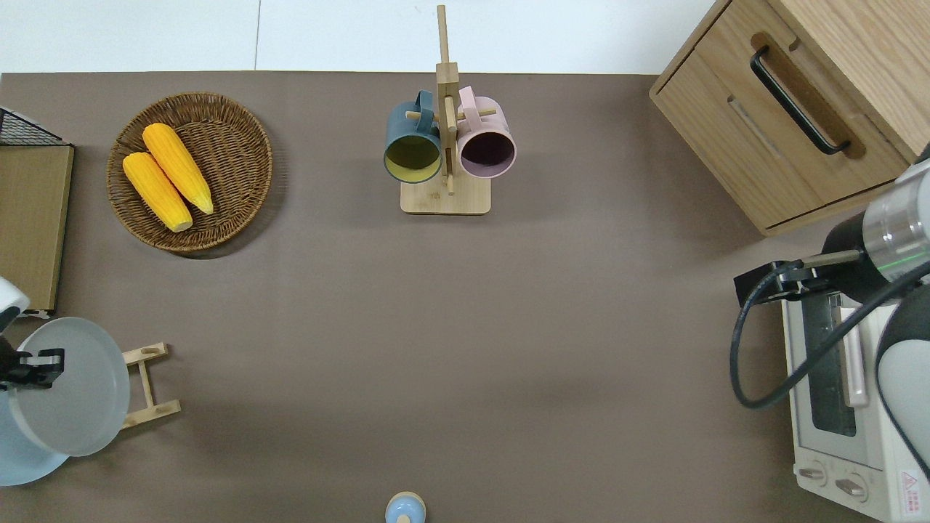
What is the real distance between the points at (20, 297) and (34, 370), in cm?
16.7
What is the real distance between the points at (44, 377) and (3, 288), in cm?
15.6
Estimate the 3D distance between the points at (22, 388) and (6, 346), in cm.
12.3
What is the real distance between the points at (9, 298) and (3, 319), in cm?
2.1
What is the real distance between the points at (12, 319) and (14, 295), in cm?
2.5
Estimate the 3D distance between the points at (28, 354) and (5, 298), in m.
0.106
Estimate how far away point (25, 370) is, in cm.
55.5
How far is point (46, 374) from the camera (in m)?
0.583
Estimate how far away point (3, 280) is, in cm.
49.6
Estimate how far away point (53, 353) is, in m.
0.577
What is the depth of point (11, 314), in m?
0.491
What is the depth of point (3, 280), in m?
0.496
